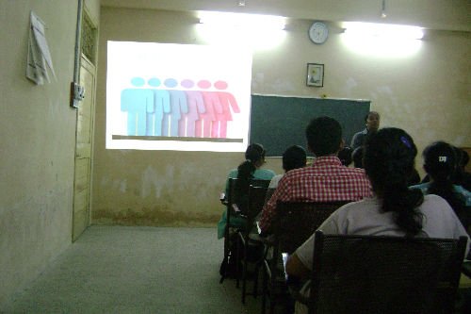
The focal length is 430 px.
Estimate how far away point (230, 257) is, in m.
3.352
